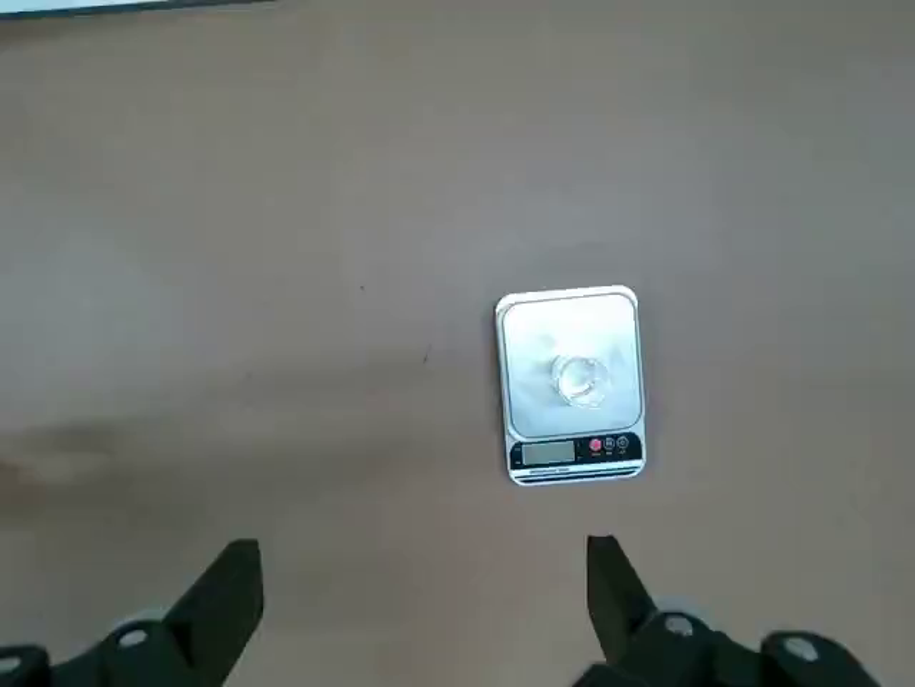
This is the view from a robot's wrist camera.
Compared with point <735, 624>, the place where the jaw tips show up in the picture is higher.
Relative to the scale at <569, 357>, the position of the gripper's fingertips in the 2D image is lower.
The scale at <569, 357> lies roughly 17.0 inches from the fingertips.
